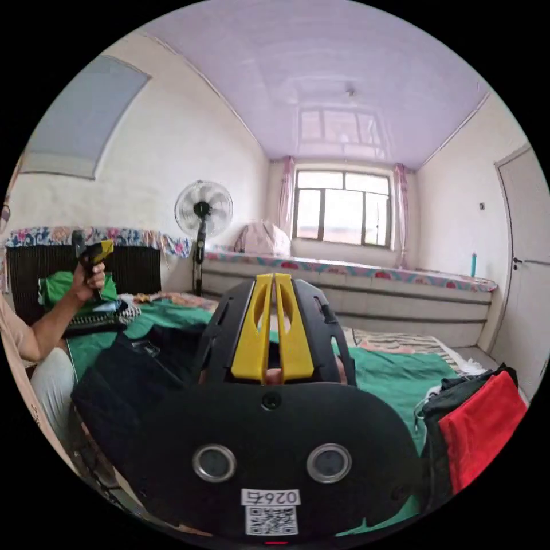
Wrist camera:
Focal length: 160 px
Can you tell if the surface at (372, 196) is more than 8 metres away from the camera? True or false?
false
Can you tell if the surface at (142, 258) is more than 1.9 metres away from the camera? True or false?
false
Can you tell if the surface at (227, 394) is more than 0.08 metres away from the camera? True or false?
false
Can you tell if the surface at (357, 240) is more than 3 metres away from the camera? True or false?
true
